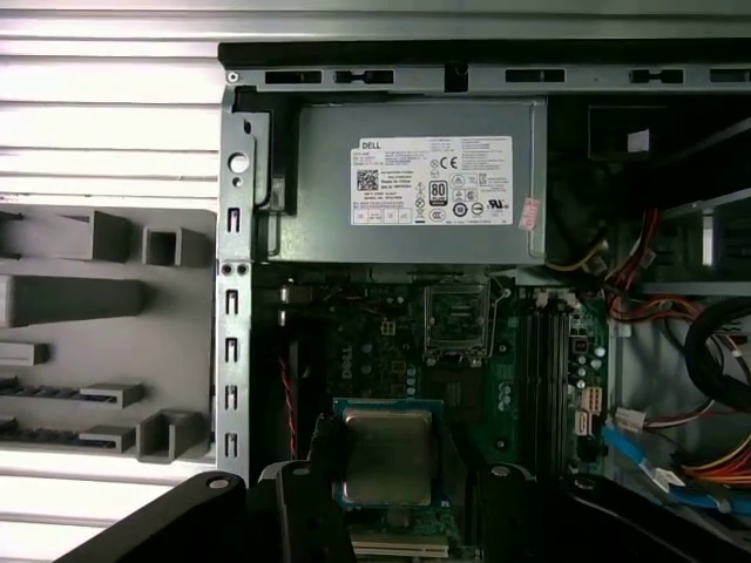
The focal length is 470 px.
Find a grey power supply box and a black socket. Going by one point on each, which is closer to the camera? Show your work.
Grey power supply box: pixel (412, 129), depth ≈ 22.4 cm
Black socket: pixel (455, 319), depth ≈ 36.3 cm
Comparison: 22.4 < 36.3
Closer: grey power supply box
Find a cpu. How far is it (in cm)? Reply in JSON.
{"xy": [387, 454], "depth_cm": 15.4}
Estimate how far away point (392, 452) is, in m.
0.15
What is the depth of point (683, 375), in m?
0.37
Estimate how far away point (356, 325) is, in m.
0.37
